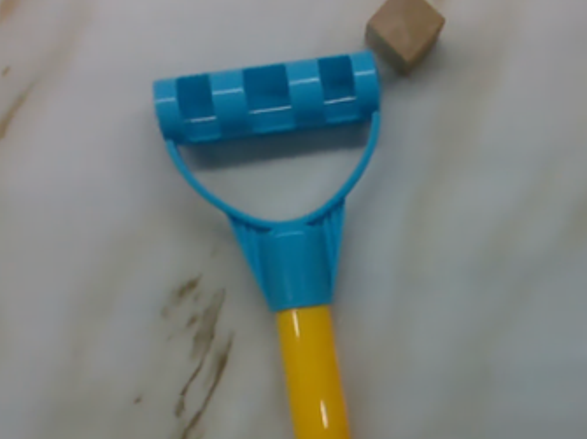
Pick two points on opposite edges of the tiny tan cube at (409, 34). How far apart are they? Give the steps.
Actual size ≈ 2.2 cm
Opposite edges: (381, 8), (428, 51)
Size in pixels = sqrt((428 - 381)^2 + (51 - 8)^2) = 64 px
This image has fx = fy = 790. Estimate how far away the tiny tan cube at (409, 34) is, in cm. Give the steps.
Distance from the camera = focal length * actual size / size in pixels = 790 * 2.2 / 64 = 27.2 cm
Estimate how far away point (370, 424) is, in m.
0.282
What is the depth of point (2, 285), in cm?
28.1
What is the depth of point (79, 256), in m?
0.282
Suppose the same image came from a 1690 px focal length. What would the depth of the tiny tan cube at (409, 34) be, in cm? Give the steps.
Distance from the camera = focal length * actual size / size in pixels = 1690 * 2.2 / 64 = 58.1 cm
